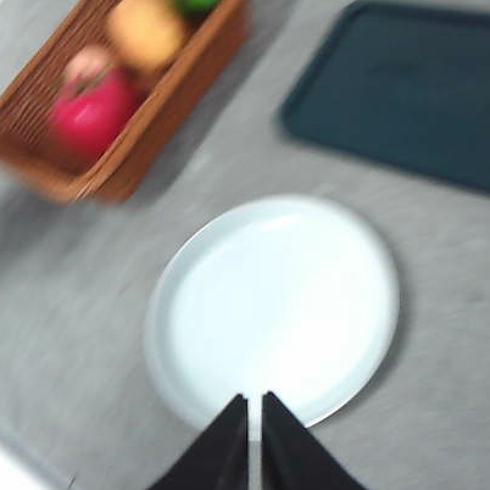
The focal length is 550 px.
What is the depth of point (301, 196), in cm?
44.5
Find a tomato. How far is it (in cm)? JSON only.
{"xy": [94, 109], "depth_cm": 49.8}
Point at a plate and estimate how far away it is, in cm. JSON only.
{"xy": [274, 307], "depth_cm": 40.7}
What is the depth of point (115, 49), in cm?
60.1
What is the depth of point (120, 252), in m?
0.492
